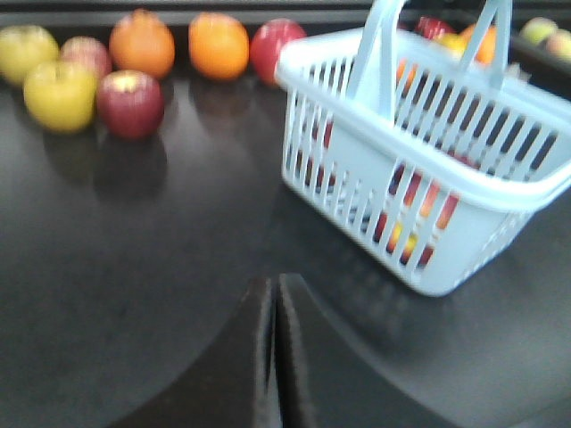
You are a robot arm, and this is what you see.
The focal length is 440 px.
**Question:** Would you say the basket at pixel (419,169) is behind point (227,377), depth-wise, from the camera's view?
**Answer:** Yes.

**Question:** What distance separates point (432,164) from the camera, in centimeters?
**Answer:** 31.9 cm.

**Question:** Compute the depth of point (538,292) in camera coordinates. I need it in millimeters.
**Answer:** 436 mm.

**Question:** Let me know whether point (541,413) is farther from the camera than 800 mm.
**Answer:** No.

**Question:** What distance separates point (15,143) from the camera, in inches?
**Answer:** 20.3 in.

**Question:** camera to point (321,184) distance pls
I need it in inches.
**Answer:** 18.3 in.

